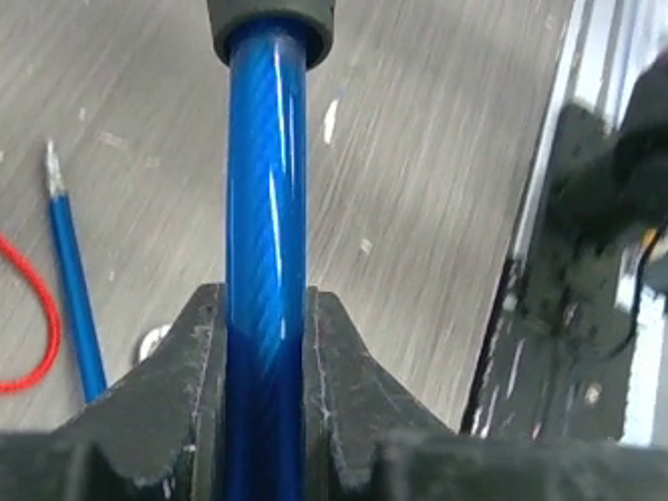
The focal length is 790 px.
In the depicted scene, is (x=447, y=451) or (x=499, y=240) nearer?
(x=447, y=451)

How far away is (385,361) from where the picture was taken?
487mm

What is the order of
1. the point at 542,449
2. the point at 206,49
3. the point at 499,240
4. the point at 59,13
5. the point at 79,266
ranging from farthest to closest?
the point at 499,240 > the point at 206,49 > the point at 59,13 > the point at 79,266 > the point at 542,449

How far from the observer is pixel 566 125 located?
623mm

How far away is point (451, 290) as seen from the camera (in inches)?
20.77

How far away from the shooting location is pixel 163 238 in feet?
1.491

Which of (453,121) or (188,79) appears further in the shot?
(453,121)

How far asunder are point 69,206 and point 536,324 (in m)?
0.313

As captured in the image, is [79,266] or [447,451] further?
[79,266]

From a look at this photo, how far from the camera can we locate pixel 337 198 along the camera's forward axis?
51.7 centimetres

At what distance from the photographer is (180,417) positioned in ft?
0.280

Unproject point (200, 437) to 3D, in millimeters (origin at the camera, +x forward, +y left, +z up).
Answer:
(83, 14, -20)

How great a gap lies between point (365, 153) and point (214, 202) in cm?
11.9

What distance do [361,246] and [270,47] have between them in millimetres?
390

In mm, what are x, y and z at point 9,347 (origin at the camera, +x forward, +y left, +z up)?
(395, 167, -50)

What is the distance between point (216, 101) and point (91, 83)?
0.263 feet

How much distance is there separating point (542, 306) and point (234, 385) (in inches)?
18.05

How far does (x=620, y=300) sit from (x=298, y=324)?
0.507 metres

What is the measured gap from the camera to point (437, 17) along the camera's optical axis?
24.51 inches

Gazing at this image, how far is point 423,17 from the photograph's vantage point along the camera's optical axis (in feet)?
2.021

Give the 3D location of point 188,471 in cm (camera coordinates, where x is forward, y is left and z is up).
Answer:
(7.4, 1.4, -2.1)

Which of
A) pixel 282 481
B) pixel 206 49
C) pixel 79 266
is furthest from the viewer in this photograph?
pixel 206 49

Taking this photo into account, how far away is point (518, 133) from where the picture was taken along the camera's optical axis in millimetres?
609
